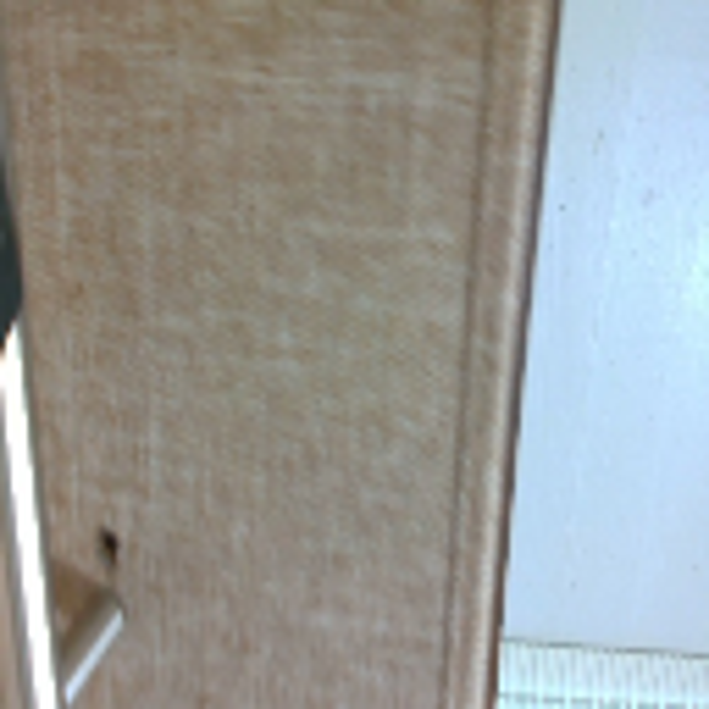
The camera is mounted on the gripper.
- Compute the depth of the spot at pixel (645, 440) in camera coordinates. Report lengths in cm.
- 56.0 centimeters.
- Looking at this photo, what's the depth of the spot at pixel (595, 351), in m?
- 0.541 meters.
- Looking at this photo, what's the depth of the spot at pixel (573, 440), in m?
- 0.564 meters.
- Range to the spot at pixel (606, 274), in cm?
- 52.4 centimeters.
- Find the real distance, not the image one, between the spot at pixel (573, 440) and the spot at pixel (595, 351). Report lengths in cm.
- 6.0 centimeters.
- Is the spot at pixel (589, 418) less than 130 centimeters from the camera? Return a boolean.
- True
